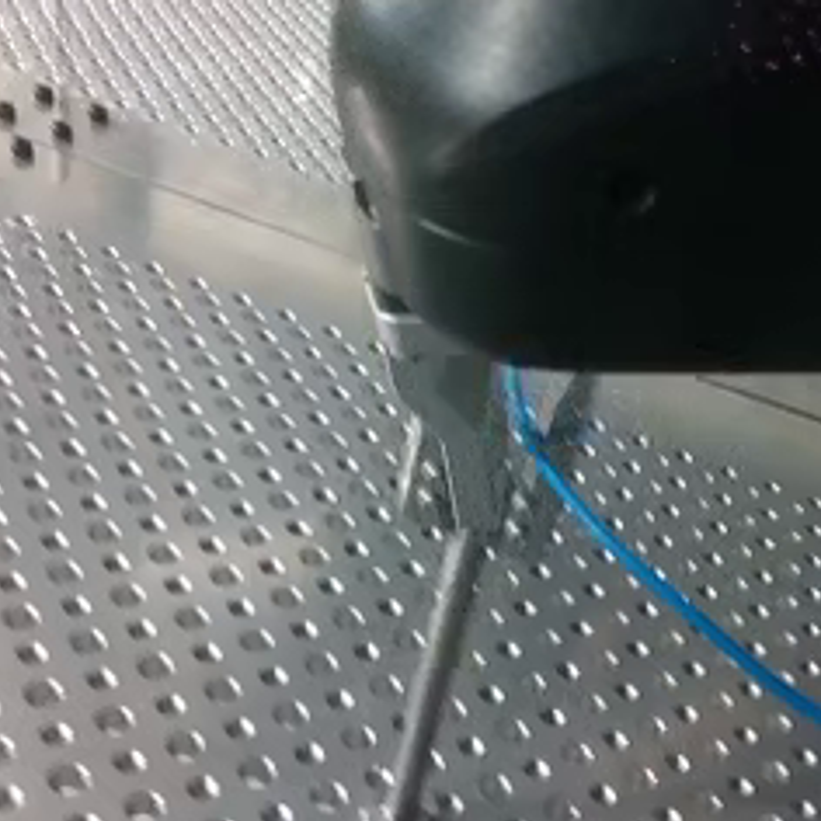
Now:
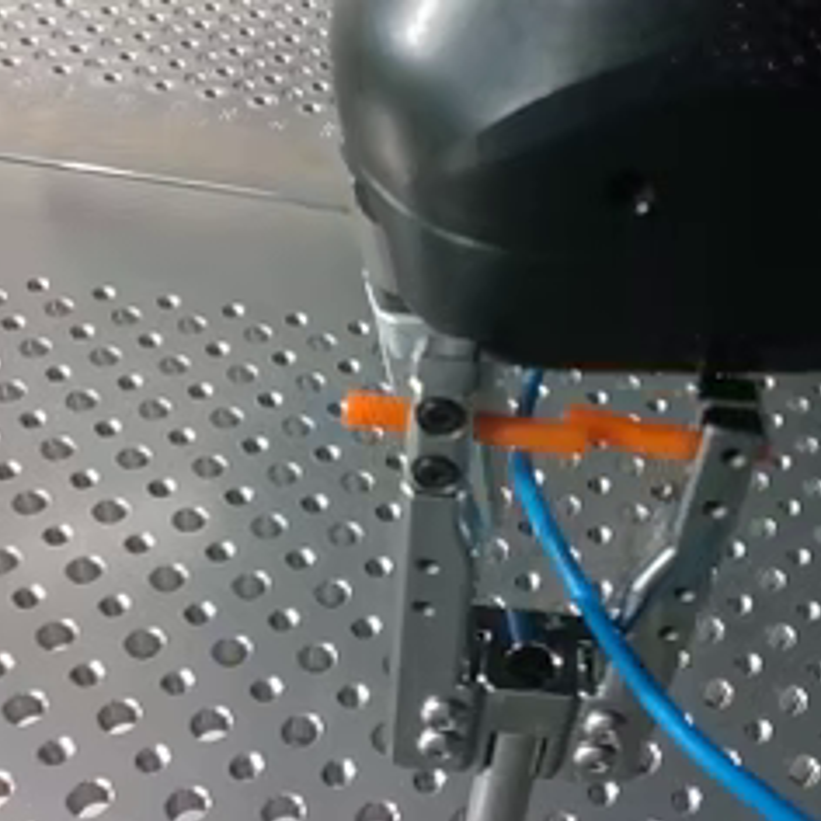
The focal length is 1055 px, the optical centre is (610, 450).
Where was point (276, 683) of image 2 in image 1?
[340, 588]
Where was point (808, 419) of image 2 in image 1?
[799, 519]
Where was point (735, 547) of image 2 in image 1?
[709, 593]
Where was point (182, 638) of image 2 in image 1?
[284, 543]
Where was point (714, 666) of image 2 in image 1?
[667, 664]
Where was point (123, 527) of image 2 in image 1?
[263, 465]
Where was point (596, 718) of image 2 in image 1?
[526, 509]
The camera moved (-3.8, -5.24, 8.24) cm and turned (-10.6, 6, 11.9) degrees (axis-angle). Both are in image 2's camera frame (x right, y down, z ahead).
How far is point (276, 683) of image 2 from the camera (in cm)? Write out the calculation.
Match in image 1: (340, 588)
Lens distortion: small
With the camera's turn undone = (340, 588) rotated by (10.6, -6, -11.9) degrees = (238, 460)
Shift in y = 460 - 683 = -223 px
Pixels from centre = 460 - 450 = 10 px
Depth = (focal length * move down - pixels from centre * move ahead) / shift = (1055 * (-5.24) - 10 * 8.24) / (-223) = (-5528.2 - 82.4) / (-223) = -5610.6 / (-223) = 25.2 cm
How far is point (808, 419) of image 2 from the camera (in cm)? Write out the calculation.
Match in image 1: (799, 519)
Lens distortion: small
With the camera's turn undone = (799, 519) rotated by (10.6, -6, -11.9) degrees = (678, 296)
Shift in x = 678 - 808 = -130 px
Pixels from centre = 678 - 610 = 68 px
Depth = (focal length * move right - pixels from centre * move ahead) / shift = (1055 * (-3.8) - 68 * 8.24) / (-130) = (-4009 - 560.32) / (-130) = -4569.32 / (-130) = 35.1 cm
